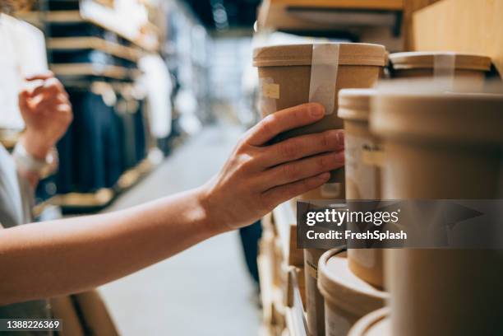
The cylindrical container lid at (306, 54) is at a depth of 677 mm.
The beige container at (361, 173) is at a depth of 573 mm.
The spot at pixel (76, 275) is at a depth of 707 mm.
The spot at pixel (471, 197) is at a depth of 416 mm.
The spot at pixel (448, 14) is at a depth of 850 mm.
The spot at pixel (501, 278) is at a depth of 424 mm.
